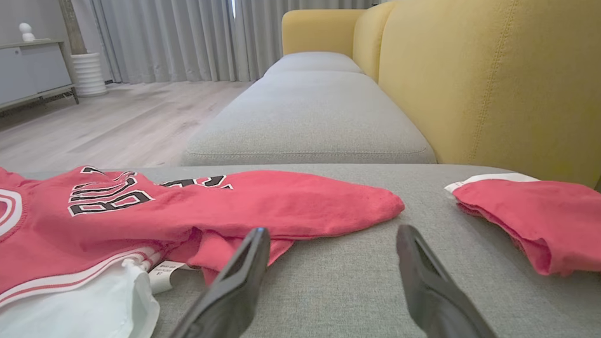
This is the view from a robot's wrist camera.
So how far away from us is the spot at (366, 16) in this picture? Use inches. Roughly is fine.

Its depth is about 82 in.

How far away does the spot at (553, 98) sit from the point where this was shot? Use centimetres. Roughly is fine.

About 52 cm from the camera.

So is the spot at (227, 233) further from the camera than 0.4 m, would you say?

no

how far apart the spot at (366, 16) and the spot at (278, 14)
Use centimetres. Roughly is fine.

Somewhere around 170 cm.

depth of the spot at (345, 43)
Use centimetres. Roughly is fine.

The depth is 269 cm.

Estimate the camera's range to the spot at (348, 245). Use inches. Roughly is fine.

11 in or so.

